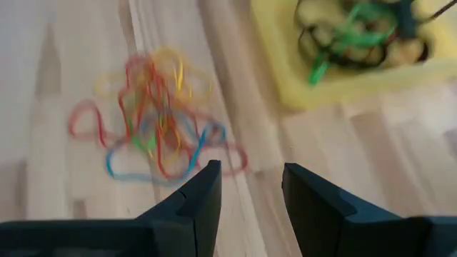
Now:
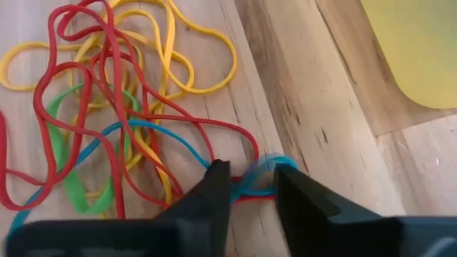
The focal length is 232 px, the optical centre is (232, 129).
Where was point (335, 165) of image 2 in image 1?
[252, 133]
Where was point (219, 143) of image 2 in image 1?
[202, 123]
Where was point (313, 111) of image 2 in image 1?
[244, 111]
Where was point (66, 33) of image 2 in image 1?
[128, 69]
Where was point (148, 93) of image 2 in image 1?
[170, 100]
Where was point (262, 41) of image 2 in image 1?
[224, 79]
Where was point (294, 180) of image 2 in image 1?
on the gripper
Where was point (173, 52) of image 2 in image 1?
[182, 82]
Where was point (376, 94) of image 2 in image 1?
[272, 105]
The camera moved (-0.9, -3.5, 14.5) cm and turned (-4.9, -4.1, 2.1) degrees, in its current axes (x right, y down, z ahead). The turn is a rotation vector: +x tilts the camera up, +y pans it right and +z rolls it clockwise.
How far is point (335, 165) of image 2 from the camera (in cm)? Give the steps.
Same point in image 1: (252, 133)
Lens distortion: small
With the camera's turn undone = (252, 133) rotated by (4.9, 4.1, -2.1) degrees = (269, 112)
Disparity in x = 269 - 335 = -66 px
Pixels from centre = 269 - 232 = 37 px
Depth = (focal length * move right - pixels from centre * move ahead) / disparity = (232 * (-0.9) - 37 * 14.5) / (-66) = (-208.8 - 536.5) / (-66) = -745.3 / (-66) = 11.3 cm
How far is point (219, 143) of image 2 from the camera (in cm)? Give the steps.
Same point in image 1: (202, 123)
Lens distortion: small
With the camera's turn undone = (202, 123) rotated by (4.9, 4.1, -2.1) degrees = (218, 104)
Disparity in y = 104 - 143 = -39 px
Pixels from centre = 104 - 129 = -25 px
Depth = (focal length * move down - pixels from centre * move ahead) / disparity = (232 * (-3.5) - (-25) * 14.5) / (-39) = (-812 - (-362.5)) / (-39) = -449.5 / (-39) = 11.5 cm
